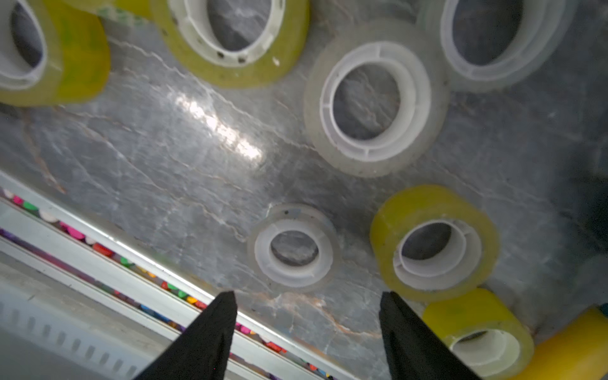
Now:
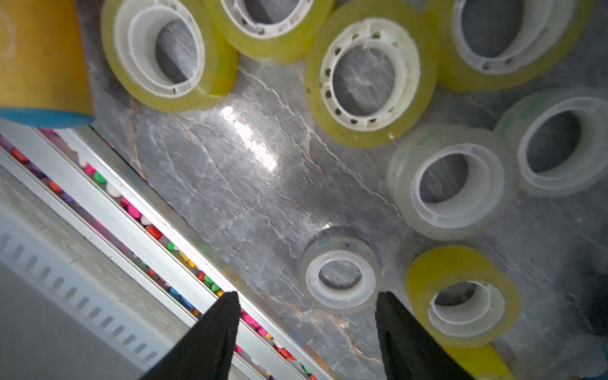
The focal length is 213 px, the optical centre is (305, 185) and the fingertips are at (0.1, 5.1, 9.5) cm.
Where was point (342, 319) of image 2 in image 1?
[316, 297]
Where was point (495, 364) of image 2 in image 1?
[493, 310]
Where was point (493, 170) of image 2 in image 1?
[414, 71]
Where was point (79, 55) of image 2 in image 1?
out of view
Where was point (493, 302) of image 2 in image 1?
[468, 240]
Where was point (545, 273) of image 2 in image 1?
[528, 191]
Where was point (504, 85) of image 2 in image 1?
out of view
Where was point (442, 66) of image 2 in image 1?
out of view
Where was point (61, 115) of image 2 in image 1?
out of view
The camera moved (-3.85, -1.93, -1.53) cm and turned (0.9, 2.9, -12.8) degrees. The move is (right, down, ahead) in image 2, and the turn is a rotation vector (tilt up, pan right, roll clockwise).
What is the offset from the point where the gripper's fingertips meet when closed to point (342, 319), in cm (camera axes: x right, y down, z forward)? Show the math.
In image 1: (316, 297)
Lens distortion: small
With the camera's turn undone = (316, 297) rotated by (-0.9, -2.9, 12.8) degrees = (280, 300)
Parallax in x = 280 - 342 = -62 px
Pixels from centre = 280 - 305 = -25 px
Depth = (focal length * move right - pixels from centre * move ahead) / parallax = (213 * (-3.85) - (-25) * (-1.53)) / (-62) = (-820.05 - 38.25) / (-62) = -858.3 / (-62) = 13.8 cm
Right of the camera ≈ 2.4 cm
Down from the camera ≈ 8.1 cm
From the fingertips = (right, down, depth) - fingertips = (2.4, 8.1, 13.8) - (0.1, 5.1, 9.5) = (2.3, 3.0, 4.3) cm
Would the fingertips close on that exact spot? no
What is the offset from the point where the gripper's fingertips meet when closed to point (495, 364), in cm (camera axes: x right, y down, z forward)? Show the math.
In image 1: (493, 310)
Lens distortion: small
With the camera's turn undone = (493, 310) rotated by (-0.9, -2.9, 12.8) degrees = (445, 346)
Parallax in x = 445 - 495 = -50 px
Pixels from centre = 445 - 305 = 140 px
Depth = (focal length * move right - pixels from centre * move ahead) / parallax = (213 * (-3.85) - 140 * (-1.53)) / (-50) = (-820.05 - (-214.2)) / (-50) = -605.85 / (-50) = 12.1 cm
Right of the camera ≈ 10.8 cm
Down from the camera ≈ 9.5 cm
From the fingertips = (right, down, depth) - fingertips = (10.8, 9.5, 12.1) - (0.1, 5.1, 9.5) = (10.7, 4.4, 2.6) cm
Would the fingertips close on that exact spot? no
